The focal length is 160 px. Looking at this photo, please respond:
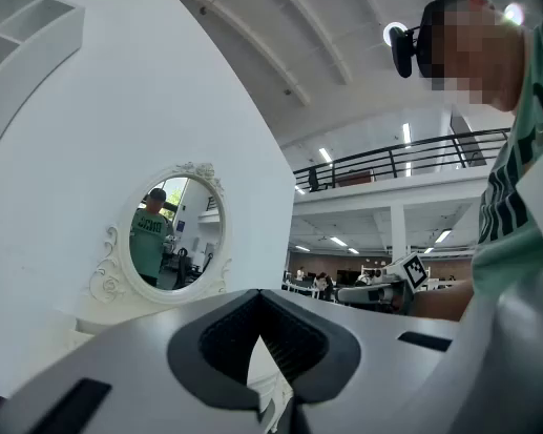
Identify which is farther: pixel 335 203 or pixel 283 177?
pixel 335 203

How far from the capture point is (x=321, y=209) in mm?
3317

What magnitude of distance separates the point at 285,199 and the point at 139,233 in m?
1.106

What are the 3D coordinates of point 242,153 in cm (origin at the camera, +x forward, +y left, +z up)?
(100.7, 19.7, 42.5)

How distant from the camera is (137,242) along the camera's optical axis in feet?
1.776

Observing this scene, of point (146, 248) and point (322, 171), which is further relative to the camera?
point (322, 171)

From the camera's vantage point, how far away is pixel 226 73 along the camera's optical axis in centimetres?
93.3

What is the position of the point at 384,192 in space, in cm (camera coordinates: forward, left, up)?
(252.8, -206.2, 42.4)

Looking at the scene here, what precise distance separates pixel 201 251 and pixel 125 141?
645mm

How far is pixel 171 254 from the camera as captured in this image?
0.670 m

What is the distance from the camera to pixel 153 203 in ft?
1.999

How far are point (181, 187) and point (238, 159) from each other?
0.425 metres

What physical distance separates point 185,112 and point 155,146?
274 millimetres

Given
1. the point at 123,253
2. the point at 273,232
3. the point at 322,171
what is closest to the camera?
the point at 123,253

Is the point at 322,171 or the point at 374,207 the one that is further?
the point at 322,171

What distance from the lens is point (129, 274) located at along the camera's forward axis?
47.6 cm

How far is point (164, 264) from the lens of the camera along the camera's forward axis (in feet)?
2.086

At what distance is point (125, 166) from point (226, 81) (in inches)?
37.87

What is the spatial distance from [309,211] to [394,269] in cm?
333.0

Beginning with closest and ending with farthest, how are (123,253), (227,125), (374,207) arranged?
(123,253) → (227,125) → (374,207)

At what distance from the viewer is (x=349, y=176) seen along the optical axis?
11.238 ft

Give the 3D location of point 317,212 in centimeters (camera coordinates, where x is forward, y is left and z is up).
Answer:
(334.2, -99.4, 8.7)

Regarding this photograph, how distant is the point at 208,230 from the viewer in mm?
831
